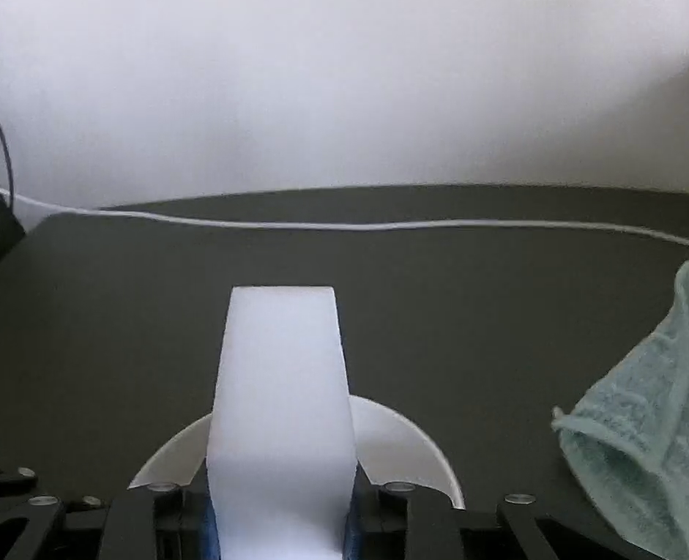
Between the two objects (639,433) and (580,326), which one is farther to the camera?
(580,326)

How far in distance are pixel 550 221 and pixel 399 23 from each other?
0.204 meters

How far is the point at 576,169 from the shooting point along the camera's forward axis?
0.460m

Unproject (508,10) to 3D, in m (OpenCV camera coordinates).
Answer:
(0.137, -0.222, 0.393)

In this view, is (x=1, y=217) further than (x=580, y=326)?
Yes

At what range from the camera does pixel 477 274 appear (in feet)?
1.207

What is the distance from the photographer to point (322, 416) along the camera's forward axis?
0.108m

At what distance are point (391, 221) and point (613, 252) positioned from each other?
7.14 inches

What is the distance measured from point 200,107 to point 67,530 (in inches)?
19.45

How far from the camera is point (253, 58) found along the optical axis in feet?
1.537

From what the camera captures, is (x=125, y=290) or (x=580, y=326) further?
(x=125, y=290)

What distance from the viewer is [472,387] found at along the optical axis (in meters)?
0.283

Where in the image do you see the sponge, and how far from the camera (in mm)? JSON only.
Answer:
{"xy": [282, 436], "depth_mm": 102}

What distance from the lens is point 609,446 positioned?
0.214 meters

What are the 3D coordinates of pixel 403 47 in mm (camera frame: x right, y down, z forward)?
(53, -199, 434)

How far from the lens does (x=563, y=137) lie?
44.6 cm

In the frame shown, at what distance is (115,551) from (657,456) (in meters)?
0.219

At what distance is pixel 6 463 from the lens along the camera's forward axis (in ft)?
0.887
